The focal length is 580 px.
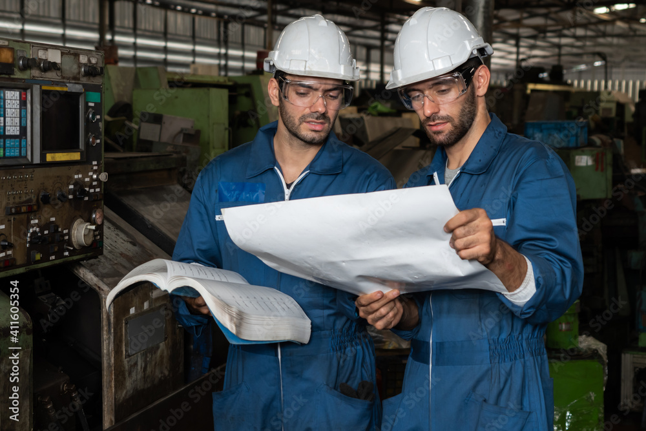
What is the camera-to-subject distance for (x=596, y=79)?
21984 mm

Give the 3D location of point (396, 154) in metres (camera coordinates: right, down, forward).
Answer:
(0.41, -0.34, 3.23)

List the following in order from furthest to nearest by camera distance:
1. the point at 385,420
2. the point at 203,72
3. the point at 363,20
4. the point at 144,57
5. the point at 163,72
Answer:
the point at 363,20, the point at 144,57, the point at 203,72, the point at 163,72, the point at 385,420

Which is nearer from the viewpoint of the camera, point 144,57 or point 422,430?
point 422,430

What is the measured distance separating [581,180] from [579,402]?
3.98 ft

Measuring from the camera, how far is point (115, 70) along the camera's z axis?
12.2 ft

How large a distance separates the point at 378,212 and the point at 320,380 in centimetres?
67

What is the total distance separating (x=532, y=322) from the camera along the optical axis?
3.57 feet

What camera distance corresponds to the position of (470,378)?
1.14 metres

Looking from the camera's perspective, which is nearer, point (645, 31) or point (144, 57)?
point (144, 57)

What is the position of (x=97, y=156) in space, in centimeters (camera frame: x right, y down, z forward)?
(-64, -17, 162)

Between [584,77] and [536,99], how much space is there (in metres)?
18.7

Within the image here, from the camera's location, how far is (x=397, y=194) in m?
0.82

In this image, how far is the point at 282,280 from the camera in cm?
139

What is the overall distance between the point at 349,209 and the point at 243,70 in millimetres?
12905

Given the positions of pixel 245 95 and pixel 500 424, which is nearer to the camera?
pixel 500 424

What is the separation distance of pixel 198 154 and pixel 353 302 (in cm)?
198

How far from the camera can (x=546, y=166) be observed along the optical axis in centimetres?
107

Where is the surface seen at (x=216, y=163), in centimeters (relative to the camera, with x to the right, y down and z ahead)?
(-28, -14, 153)

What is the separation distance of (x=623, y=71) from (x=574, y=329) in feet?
69.5

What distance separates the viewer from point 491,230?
2.73ft

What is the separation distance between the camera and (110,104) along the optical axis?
3629 mm

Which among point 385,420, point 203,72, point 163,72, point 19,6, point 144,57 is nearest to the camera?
point 385,420
